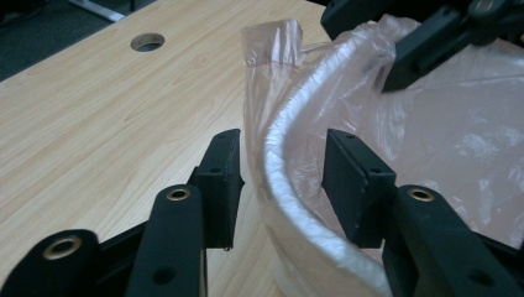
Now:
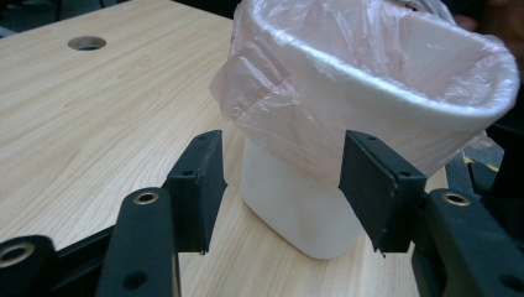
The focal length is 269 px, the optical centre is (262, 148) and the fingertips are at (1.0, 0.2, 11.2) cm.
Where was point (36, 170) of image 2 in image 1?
[99, 192]
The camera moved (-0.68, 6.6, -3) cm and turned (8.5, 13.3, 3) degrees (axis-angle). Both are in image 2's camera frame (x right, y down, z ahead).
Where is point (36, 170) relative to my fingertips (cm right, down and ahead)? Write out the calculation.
Same point in image 1: (99, 192)
Lens distortion: small
With the camera's turn undone = (99, 192) rotated by (-8.5, -13.3, -3) degrees = (-9, 261)
Shift in y = 261 - 170 = 91 px
Pixels from centre = 261 - 148 = 113 px
Depth = (focal length * move down - pixels from centre * move ahead) / shift = (269 * 6.6 - 113 * (-3)) / 91 = (1775.4 - (-339)) / 91 = 2114.4 / 91 = 23.2 cm
Right of the camera ≈ -19.7 cm
Down from the camera ≈ 1.9 cm
Offset = (right, down, depth) - fingertips = (-19.7, 1.9, 23.2) - (1.0, 0.2, 11.2) = (-20.7, 1.7, 12.0) cm
Would closing now pinch that exact spot? no
